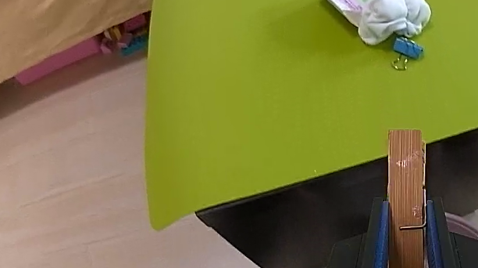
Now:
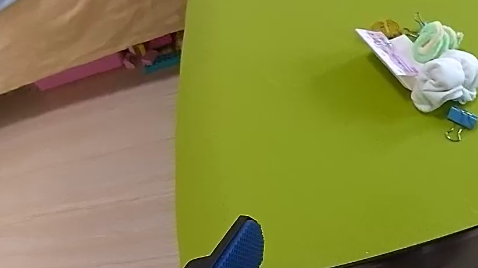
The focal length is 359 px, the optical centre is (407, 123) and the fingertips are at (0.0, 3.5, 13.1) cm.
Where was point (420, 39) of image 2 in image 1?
out of view
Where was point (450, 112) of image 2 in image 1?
[396, 43]
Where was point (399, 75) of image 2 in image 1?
[346, 12]
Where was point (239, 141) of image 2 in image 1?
[201, 86]
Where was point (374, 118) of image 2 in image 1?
[324, 56]
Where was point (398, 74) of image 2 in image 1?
[345, 11]
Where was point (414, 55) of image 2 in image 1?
out of view
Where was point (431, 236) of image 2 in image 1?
[377, 155]
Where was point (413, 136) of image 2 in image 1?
[361, 68]
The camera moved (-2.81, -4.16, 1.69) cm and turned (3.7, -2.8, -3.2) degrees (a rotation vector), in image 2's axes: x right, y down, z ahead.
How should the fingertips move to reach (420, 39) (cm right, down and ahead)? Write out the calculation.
Same point in image 1: out of view, so can't triangulate
Depth by eye ≈ 34.1 cm
Right of the camera ≈ 1.2 cm
Down from the camera ≈ -8.2 cm
Offset = (right, down, depth) − fingertips = (1.2, -8.2, 34.1) − (0.0, 3.5, 13.1) = (1.2, -11.7, 21.0) cm
Between the fingers? no
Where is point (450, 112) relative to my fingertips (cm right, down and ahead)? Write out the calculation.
Same point in image 1: (396, 43)
Lens distortion: small
Corrected for the turn = (396, 43) rotated by (-3.7, 2.8, 3.2) degrees = (417, 67)
Parallax in y = 67 − 112 = -45 px
Pixels from centre = 67 − 123 = -56 px
Depth = (focal length × move down − pixels from centre × move ahead) ÷ parallax = (359 × (-4.16) − (-56) × 1.69) ÷ (-45) = (-1493.44 − (-94.64)) ÷ (-45) = -1398.8 ÷ (-45) = 31.1 cm
Right of the camera = (x − centre x) × depth ÷ focal length = (450 − 407) × 31.1 ÷ 359 = 3.7 cm
Down from the camera = (y − centre y) × depth ÷ focal length = (112 − 123) × 31.1 ÷ 359 = -1.0 cm
Offset = (right, down, depth) − fingertips = (3.7, -1.0, 31.1) − (0.0, 3.5, 13.1) = (3.7, -4.5, 18.0) cm
Between the fingers? no
